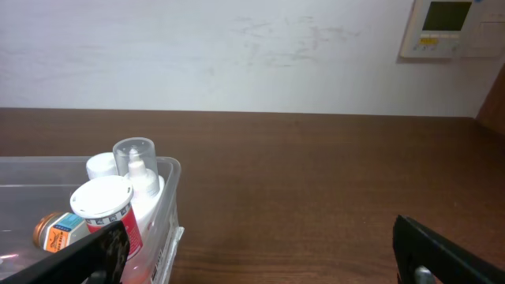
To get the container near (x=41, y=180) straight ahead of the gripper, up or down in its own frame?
down
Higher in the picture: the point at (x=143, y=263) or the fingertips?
the fingertips
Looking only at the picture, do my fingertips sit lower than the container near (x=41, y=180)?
yes
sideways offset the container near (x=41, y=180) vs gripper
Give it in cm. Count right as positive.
-22.1
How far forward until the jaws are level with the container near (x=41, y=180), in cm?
15.2
